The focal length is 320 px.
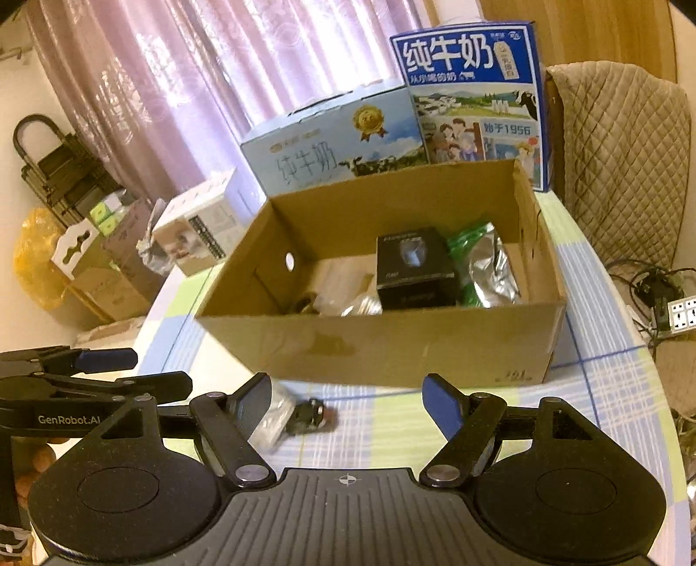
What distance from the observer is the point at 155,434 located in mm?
64

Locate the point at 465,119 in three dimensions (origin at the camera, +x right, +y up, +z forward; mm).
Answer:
(186, 287, 433)

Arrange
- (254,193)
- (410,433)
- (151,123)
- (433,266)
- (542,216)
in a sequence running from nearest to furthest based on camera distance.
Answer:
(542,216), (410,433), (433,266), (254,193), (151,123)

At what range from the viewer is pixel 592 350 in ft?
0.87

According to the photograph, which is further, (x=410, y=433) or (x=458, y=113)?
(x=458, y=113)

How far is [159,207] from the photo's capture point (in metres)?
1.11

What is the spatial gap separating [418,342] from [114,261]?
3.949ft

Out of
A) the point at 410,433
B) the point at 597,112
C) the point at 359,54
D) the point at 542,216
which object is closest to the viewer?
the point at 542,216

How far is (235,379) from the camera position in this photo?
41.0cm

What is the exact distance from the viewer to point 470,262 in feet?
1.12

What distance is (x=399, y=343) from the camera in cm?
25.4

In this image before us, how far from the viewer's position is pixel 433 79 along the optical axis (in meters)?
0.41

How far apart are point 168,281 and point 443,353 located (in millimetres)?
636

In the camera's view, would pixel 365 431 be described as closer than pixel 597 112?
Yes

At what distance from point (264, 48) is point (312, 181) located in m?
1.04

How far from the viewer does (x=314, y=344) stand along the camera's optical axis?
28.5 cm

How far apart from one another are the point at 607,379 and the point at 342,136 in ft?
1.54

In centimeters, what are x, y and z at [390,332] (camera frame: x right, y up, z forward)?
(3.2, -2.4, 24.4)

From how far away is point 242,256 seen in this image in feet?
1.25

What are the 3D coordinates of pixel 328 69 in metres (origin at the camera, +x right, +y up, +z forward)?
(-0.083, 0.974, 1.119)

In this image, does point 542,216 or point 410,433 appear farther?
point 410,433

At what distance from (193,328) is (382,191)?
38.0cm

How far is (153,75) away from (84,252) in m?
0.90
